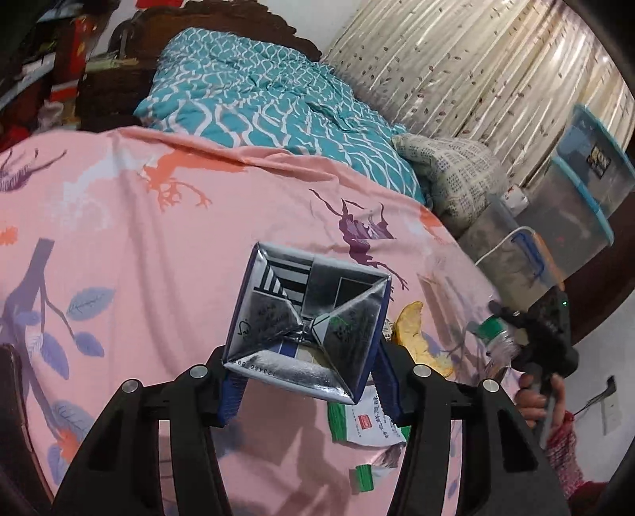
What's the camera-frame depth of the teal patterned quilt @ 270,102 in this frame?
~743 millimetres
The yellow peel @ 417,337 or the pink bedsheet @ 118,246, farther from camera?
The yellow peel
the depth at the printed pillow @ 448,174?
~675 millimetres
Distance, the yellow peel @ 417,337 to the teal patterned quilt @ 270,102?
~882 millimetres
